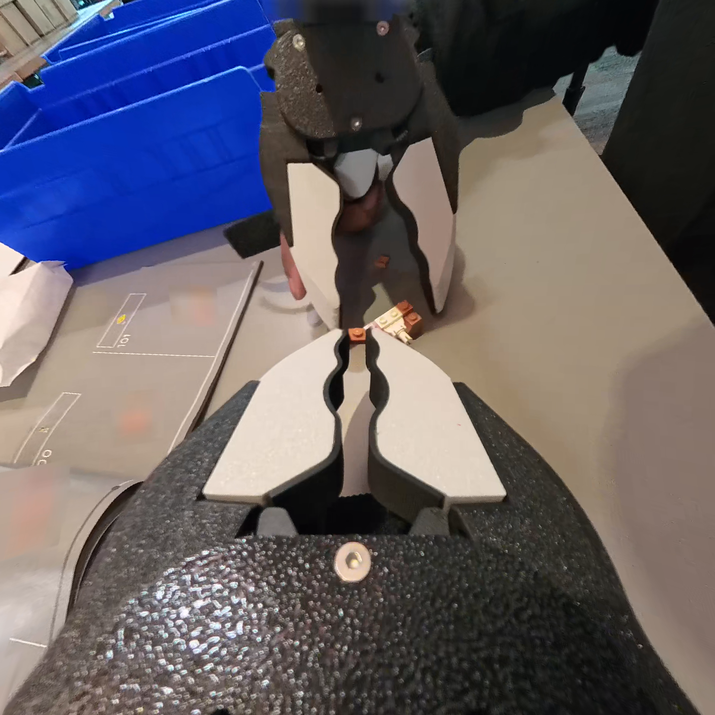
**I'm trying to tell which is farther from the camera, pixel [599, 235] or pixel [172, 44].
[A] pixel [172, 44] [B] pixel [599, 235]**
[A]

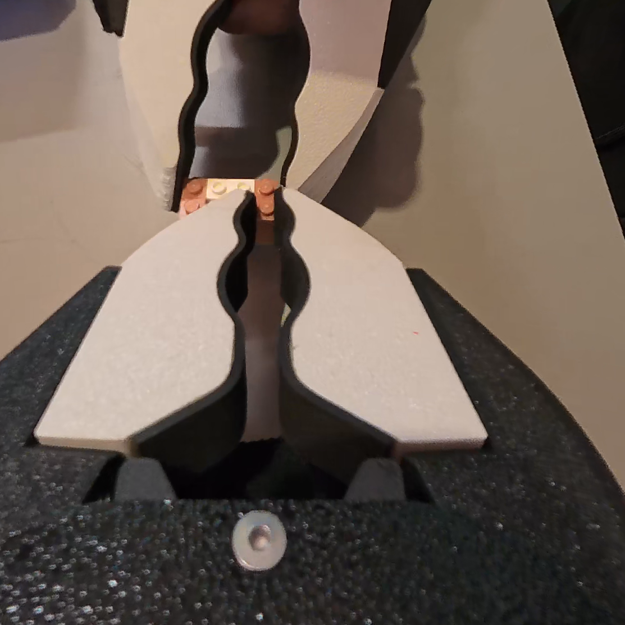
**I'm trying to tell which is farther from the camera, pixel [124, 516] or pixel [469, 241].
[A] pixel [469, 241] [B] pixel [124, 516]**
[A]

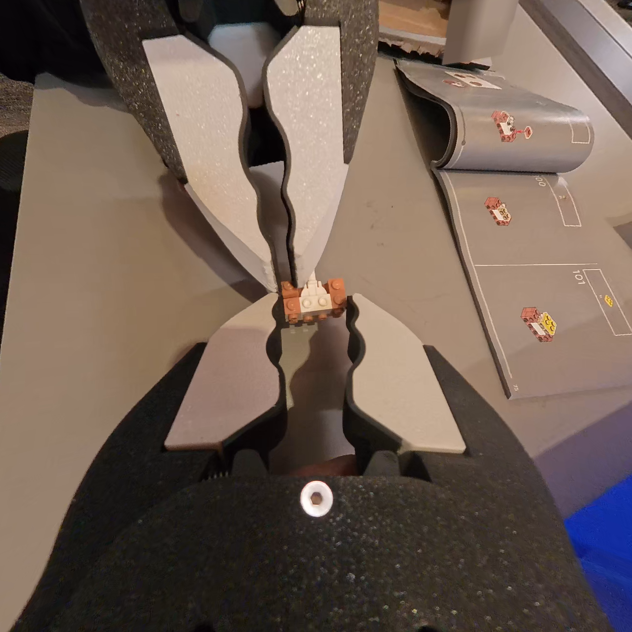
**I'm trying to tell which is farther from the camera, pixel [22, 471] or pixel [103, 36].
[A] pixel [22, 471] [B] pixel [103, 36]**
[A]

